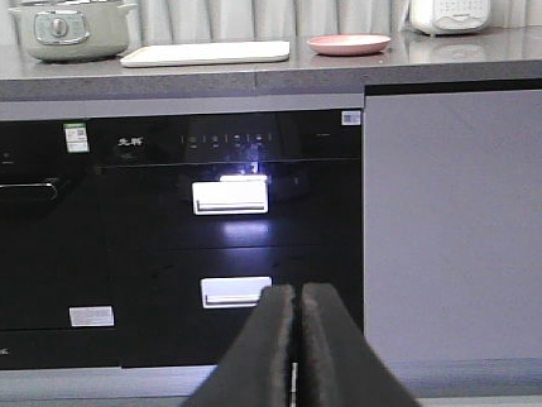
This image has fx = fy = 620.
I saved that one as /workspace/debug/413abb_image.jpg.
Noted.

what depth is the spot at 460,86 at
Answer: About 1.26 m from the camera.
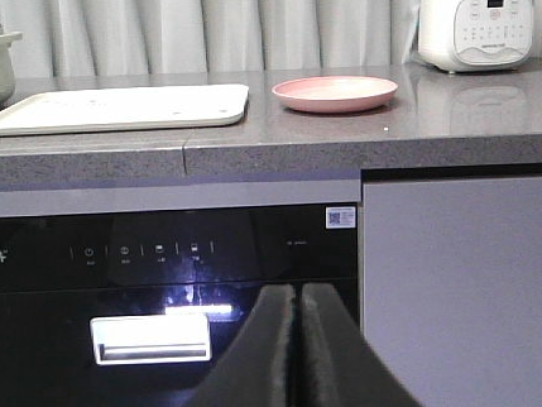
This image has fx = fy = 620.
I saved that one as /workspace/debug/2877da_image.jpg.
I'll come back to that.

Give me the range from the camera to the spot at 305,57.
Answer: Approximately 1.36 m.
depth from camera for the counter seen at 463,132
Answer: Roughly 0.79 m from the viewpoint.
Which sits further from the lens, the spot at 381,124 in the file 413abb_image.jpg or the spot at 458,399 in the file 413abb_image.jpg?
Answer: Probably the spot at 458,399 in the file 413abb_image.jpg.
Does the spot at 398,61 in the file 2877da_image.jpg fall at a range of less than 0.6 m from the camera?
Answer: No
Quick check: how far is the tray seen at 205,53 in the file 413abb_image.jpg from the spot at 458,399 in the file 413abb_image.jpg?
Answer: Approximately 1.03 m.
